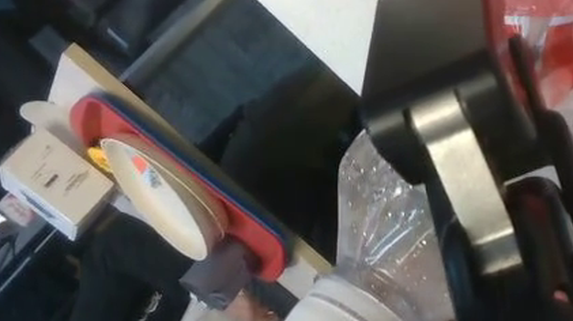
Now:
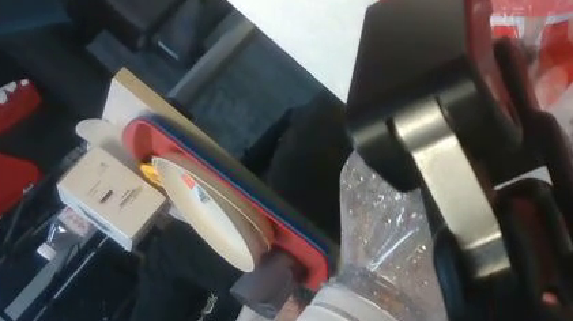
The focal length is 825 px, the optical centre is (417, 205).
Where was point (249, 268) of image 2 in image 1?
[201, 256]
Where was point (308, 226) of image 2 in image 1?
[265, 213]
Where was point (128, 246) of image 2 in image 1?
[72, 235]
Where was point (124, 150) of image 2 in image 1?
[71, 133]
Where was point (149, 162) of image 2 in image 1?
[97, 146]
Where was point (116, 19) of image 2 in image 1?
[60, 15]
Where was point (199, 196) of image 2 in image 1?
[150, 181]
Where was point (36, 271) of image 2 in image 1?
out of view
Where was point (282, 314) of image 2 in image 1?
[232, 311]
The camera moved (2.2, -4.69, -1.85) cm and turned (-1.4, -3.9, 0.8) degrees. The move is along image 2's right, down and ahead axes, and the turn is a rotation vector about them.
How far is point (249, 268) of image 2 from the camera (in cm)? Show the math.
Match in image 1: (201, 256)
Lens distortion: small
Without the rotation = (201, 256) rotated by (1.4, 3.9, -0.8) degrees = (261, 238)
Shift in y = 238 - 268 = -30 px
Pixels from centre = 238 - 205 = 33 px
Depth = (focal length * move down - pixels from centre * move ahead) / shift = (825 * (-4.69) - 33 * (-1.85)) / (-30) = (-3869.25 - (-61.05)) / (-30) = -3808.2 / (-30) = 126.9 cm
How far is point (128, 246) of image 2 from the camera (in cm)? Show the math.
Match in image 1: (72, 235)
Lens distortion: small
Without the rotation = (72, 235) rotated by (1.4, 3.9, -0.8) degrees = (137, 219)
Shift in y = 219 - 246 = -27 px
Pixels from centre = 219 - 205 = 14 px
Depth = (focal length * move down - pixels from centre * move ahead) / shift = (825 * (-4.69) - 14 * (-1.85)) / (-27) = (-3869.25 - (-25.9)) / (-27) = -3843.35 / (-27) = 142.3 cm
